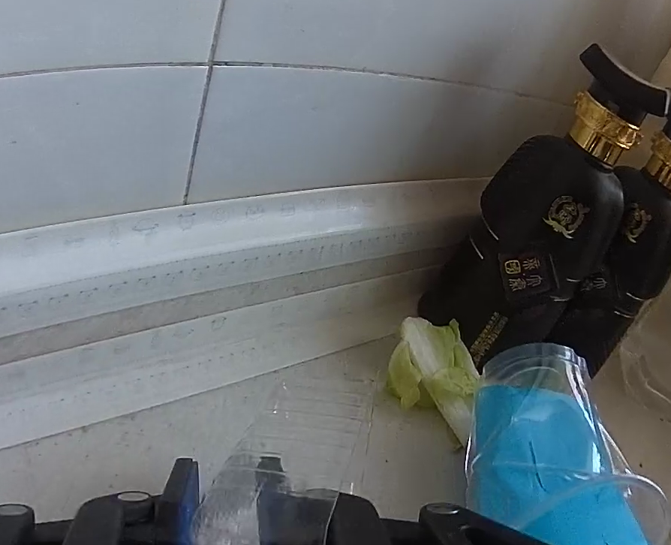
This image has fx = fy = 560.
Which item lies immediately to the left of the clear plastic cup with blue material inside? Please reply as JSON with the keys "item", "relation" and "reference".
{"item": "pale green leaf piece", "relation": "left of", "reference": "clear plastic cup with blue material inside"}
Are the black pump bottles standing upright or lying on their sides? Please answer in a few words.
Standing upright
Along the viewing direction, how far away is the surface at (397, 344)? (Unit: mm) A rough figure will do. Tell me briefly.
Maybe 218 mm.
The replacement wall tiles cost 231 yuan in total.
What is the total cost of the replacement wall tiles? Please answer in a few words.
231 yuan
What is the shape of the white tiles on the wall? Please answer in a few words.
Rectangular
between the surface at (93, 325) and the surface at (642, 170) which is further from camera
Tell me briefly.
Farther: the surface at (642, 170)
